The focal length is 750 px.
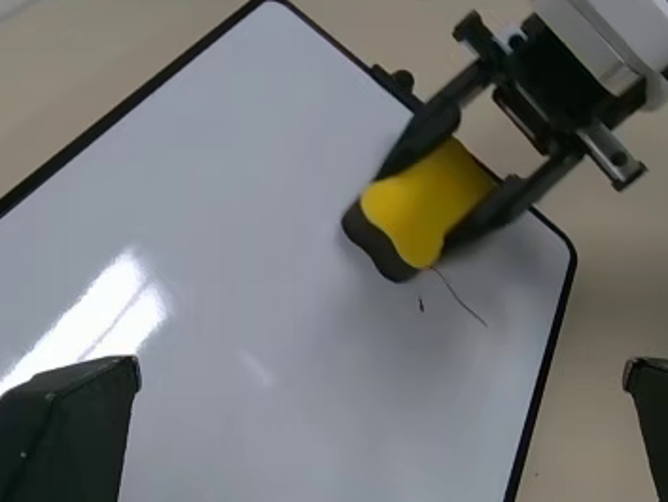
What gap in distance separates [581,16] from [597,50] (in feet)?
0.040

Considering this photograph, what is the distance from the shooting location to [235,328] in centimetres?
24.0

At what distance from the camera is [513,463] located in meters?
0.285

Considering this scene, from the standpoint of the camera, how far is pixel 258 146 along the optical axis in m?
0.285

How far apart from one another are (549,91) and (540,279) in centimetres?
9.6

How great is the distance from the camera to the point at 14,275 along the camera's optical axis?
0.204 metres

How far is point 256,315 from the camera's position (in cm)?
24.7

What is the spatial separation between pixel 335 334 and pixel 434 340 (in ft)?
0.155

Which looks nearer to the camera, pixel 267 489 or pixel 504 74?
pixel 267 489

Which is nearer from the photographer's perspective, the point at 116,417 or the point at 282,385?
the point at 116,417

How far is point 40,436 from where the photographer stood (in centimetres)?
6.8

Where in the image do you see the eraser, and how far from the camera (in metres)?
(415, 215), 0.299 metres

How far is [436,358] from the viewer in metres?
0.286

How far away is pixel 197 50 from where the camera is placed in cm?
29.3

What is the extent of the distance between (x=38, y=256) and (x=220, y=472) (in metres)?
0.082

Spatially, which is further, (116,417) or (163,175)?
(163,175)

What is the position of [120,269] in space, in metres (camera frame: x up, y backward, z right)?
(-0.006, -0.225, -0.066)

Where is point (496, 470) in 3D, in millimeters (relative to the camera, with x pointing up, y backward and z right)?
(-85, -277, 62)
